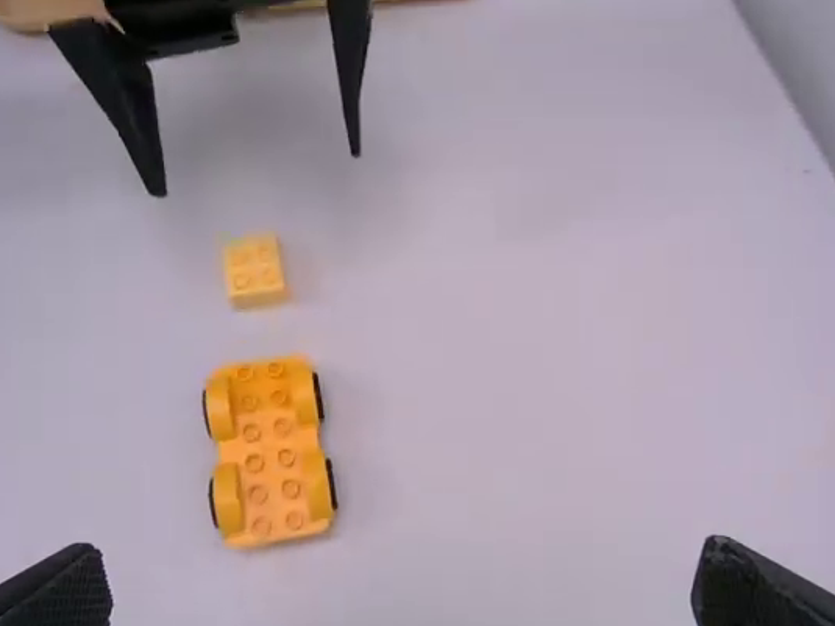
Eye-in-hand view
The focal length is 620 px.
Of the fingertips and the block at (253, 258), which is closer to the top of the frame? The block at (253, 258)
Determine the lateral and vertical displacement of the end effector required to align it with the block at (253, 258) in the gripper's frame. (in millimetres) 85 millimetres to the left / 35 millimetres down
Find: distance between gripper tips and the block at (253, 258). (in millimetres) Roughly 289 millimetres
